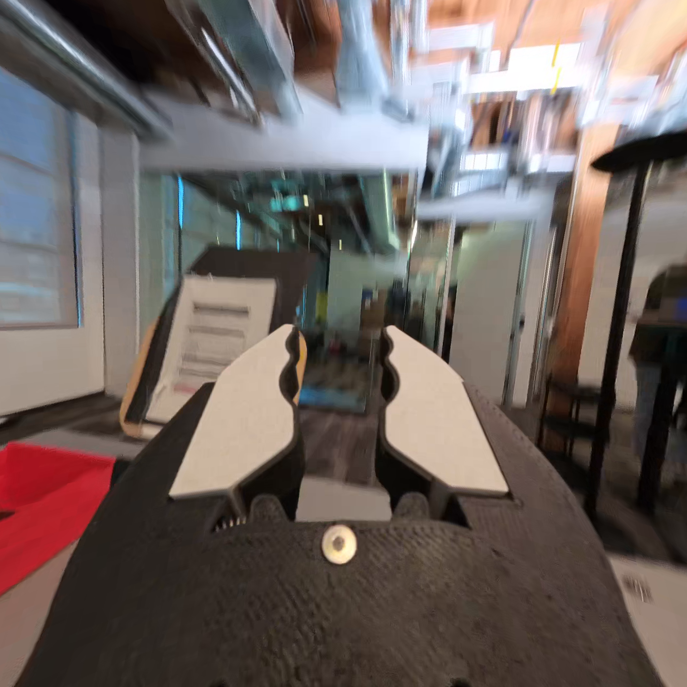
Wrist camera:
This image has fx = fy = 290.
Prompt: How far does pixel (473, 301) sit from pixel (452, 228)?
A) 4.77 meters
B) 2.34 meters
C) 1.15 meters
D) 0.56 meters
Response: C) 1.15 meters

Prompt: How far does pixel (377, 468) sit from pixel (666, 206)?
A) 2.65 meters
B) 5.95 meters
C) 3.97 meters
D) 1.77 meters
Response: B) 5.95 meters

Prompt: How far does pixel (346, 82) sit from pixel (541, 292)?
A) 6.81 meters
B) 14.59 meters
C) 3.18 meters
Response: C) 3.18 meters

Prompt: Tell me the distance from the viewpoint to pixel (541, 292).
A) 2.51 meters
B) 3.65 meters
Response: B) 3.65 meters

